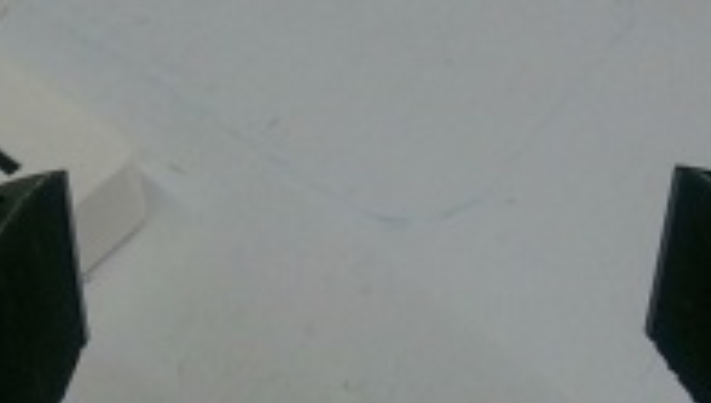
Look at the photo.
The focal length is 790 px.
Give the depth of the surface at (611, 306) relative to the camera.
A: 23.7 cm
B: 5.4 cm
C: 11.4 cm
A
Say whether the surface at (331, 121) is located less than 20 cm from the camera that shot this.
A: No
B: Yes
A
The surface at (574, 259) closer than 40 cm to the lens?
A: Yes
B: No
A
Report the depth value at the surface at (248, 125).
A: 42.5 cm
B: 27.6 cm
B
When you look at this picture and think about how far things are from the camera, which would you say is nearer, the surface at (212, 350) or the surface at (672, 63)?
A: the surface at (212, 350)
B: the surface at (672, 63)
A
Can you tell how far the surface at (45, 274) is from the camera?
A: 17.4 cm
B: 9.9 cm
B
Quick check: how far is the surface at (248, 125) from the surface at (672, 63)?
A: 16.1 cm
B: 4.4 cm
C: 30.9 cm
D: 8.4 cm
A
